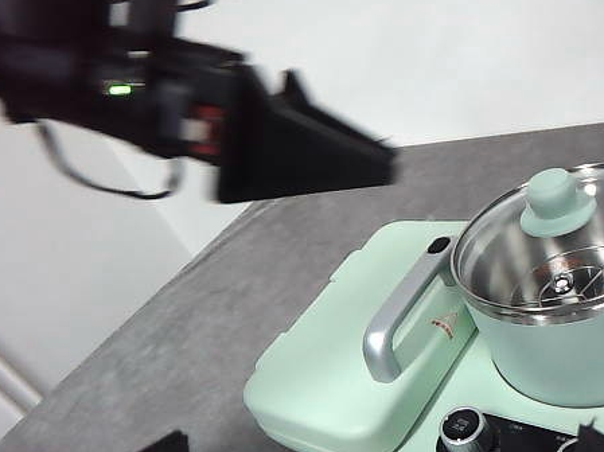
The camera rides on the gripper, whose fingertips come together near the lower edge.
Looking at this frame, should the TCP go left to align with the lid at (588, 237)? No
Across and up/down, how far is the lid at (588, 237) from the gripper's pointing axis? 137 millimeters right; 33 millimeters down
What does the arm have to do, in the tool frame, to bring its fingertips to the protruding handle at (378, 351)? 3 millimeters left; 123 millimeters down; 300 millimeters forward
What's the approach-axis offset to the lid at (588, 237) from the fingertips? Around 289 millimeters
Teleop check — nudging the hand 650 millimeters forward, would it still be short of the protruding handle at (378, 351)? No
